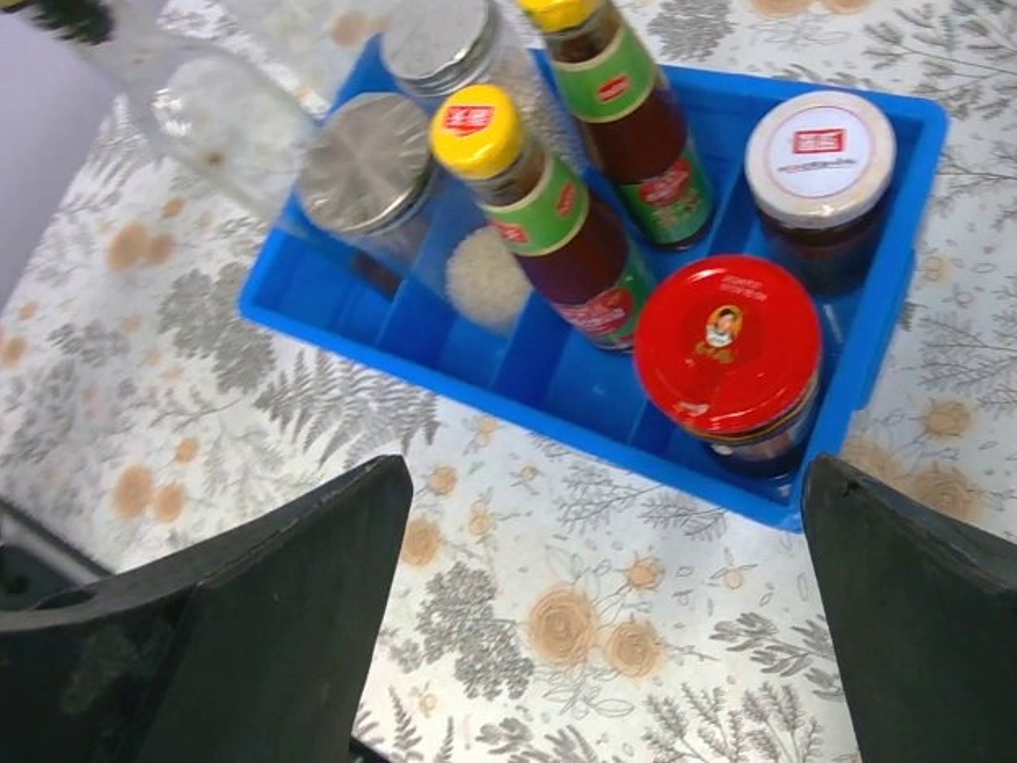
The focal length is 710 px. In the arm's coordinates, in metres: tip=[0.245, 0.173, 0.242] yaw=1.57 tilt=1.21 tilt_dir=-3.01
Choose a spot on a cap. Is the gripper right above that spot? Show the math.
Cap: pixel (475, 126)
Going straight down, the gripper lands at: (764, 545)
Offset right in the image ≈ -0.060 m
Offset up in the image ≈ 0.129 m
Image right, in the arm's axes = (cos(yaw), sin(yaw)) = (cos(1.57), sin(1.57)) = (0.001, 1.000)
Image up, in the arm's axes = (-sin(yaw), cos(yaw)) = (-1.000, 0.001)
Move = offset right × image right + offset up × image up = -0.060 × (0.001, 1.000) + 0.129 × (-1.000, 0.001) = (-0.129, -0.060) m
New position = tip + move = (0.245, 0.173) + (-0.129, -0.060) = (0.116, 0.113) m
Length of the move = √((-0.129)² + (-0.060)²) = 0.142 m
Lined up (within 0.02 m)? 0.142 ≥ 0.02, so no
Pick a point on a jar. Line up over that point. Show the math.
Jar: pixel (821, 142)
Going straight down, the gripper lands at: (764, 545)
Offset right in the image ≈ 0.051 m
Offset up in the image ≈ 0.159 m
Image right, in the arm's axes = (cos(yaw), sin(yaw)) = (cos(1.57), sin(1.57)) = (0.001, 1.000)
Image up, in the arm's axes = (-sin(yaw), cos(yaw)) = (-1.000, 0.001)
Move = offset right × image right + offset up × image up = 0.051 × (0.001, 1.000) + 0.159 × (-1.000, 0.001) = (-0.159, 0.051) m
New position = tip + move = (0.245, 0.173) + (-0.159, 0.051) = (0.086, 0.224) m
Length of the move = √((-0.159)² + 0.051²) = 0.167 m
Lined up to begin with (within 0.02 m)? 0.167 ≥ 0.02, so no
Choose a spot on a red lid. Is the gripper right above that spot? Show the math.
Red lid: pixel (730, 321)
Going straight down, the gripper lands at: (764, 545)
Offset right in the image ≈ 0.013 m (as if seen from straight overhead; perspective puts the point's pixel left of the landing spot)
Offset up in the image ≈ 0.067 m
Image right, in the arm's axes = (cos(yaw), sin(yaw)) = (cos(1.57), sin(1.57)) = (0.001, 1.000)
Image up, in the arm's axes = (-sin(yaw), cos(yaw)) = (-1.000, 0.001)
Move = offset right × image right + offset up × image up = 0.013 × (0.001, 1.000) + 0.067 × (-1.000, 0.001) = (-0.067, 0.013) m
New position = tip + move = (0.245, 0.173) + (-0.067, 0.013) = (0.178, 0.186) m
Length of the move = √((-0.067)² + 0.013²) = 0.068 m
Lined up (within 0.02 m)? 0.068 ≥ 0.02, so no
